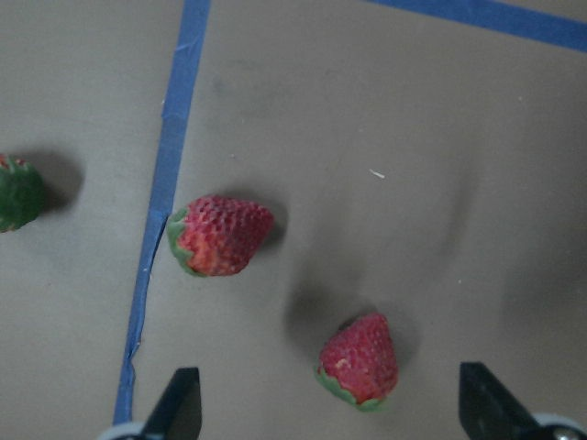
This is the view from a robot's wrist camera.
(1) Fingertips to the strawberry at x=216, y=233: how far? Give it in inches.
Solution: Approx. 2.7 inches.
